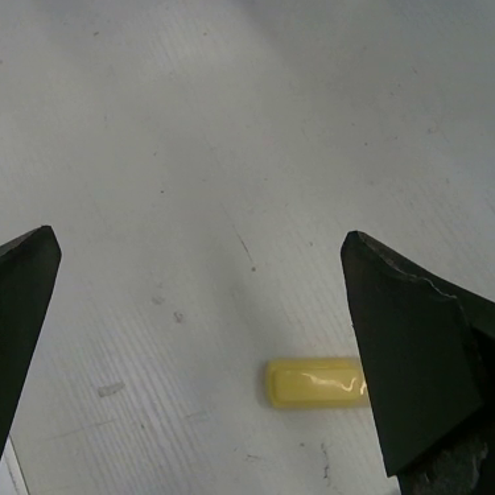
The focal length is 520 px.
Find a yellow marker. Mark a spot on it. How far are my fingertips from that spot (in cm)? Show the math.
Where the fingertips would meet: pixel (198, 243), depth ≈ 14.9 cm
Yellow marker: pixel (297, 383), depth ≈ 25.2 cm
Forward = object depth - fingertip depth = 25.2 - 14.9 = 10.3 cm
Right of the fingertips ≈ 4.4 cm
Down from the fingertips ≈ 8.0 cm
Straight-line distance = √(forward² + right² + down²) = √(10.3² + 4.4² + 8.0²) = 13.8 cm
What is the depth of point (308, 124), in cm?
30.8
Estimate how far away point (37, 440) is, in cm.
26.7
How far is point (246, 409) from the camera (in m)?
0.264
